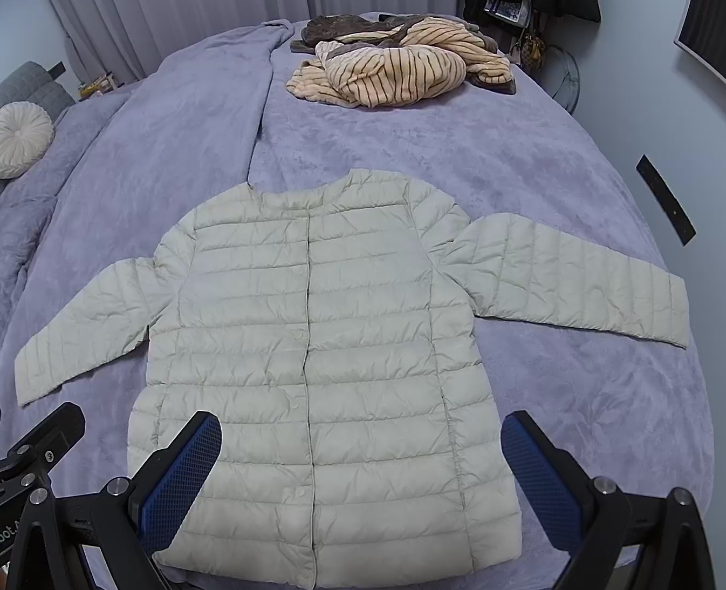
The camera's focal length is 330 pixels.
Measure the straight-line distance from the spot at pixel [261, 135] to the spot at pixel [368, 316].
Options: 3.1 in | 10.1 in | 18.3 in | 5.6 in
18.3 in
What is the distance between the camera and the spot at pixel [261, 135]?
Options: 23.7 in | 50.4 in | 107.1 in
23.7 in
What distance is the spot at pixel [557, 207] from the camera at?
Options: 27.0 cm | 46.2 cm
46.2 cm
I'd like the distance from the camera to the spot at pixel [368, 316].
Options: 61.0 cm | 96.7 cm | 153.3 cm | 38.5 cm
38.5 cm
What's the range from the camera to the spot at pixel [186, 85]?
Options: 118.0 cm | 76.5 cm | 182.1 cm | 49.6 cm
76.5 cm
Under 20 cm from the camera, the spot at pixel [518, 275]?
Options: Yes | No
No
